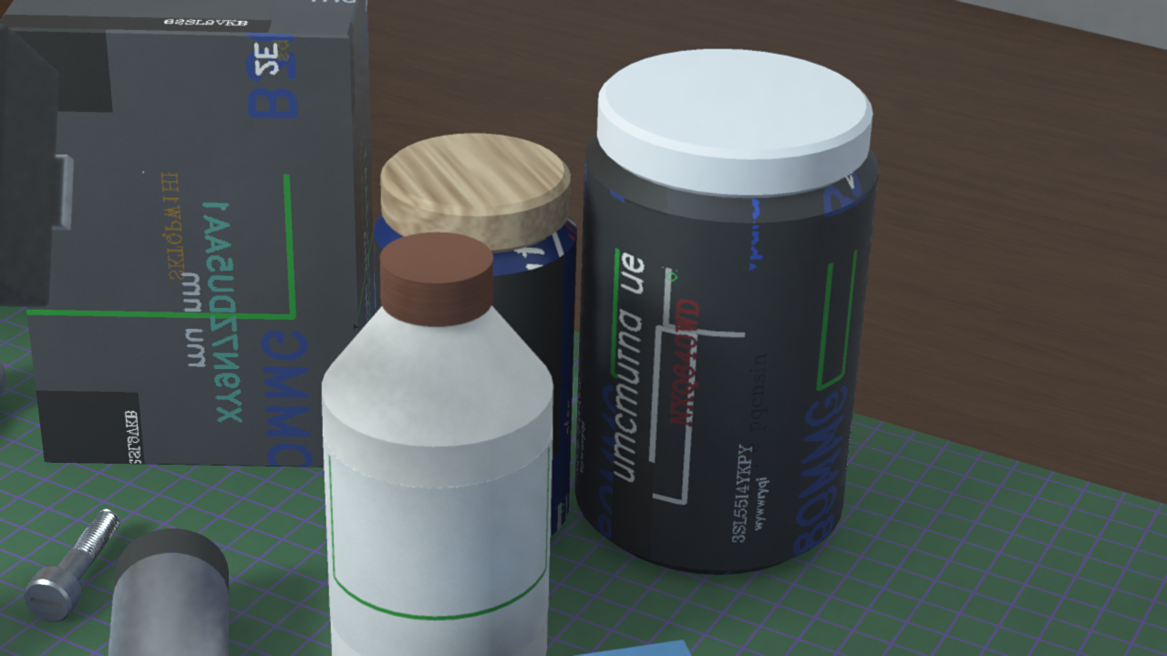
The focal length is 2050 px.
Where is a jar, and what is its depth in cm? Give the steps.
Pixel: (722, 306)
Opposite edges: (718, 574), (735, 49)
Apparent size = √((735 − 718)² + (574 − 49)²) = 525 px
True size ≈ 16.2 cm
Distance = focal length × true size / apparent size = 2050 × 16.2 / 525 = 63.3 cm
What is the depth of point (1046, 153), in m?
2.723
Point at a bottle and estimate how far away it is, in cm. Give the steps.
Pixel: (438, 466)
Opposite edges: (324, 444), (552, 444)
Apparent size = 552 − 324 = 228 px
True size ≈ 6.2 cm
Distance = focal length × true size / apparent size = 2050 × 6.2 / 228 = 55.7 cm
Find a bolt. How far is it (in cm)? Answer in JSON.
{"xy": [63, 579], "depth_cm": 60.8}
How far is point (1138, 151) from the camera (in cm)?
273.6
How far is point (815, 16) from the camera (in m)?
3.155
